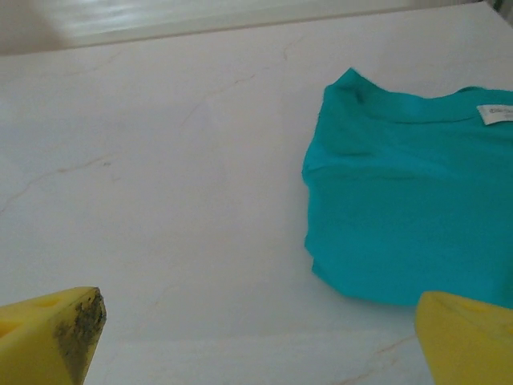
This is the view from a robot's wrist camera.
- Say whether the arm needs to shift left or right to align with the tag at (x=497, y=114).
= right
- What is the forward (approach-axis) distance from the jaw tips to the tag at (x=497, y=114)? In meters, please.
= 0.122
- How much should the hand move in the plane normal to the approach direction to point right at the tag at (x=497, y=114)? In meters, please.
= 0.144 to the right, 0.030 up
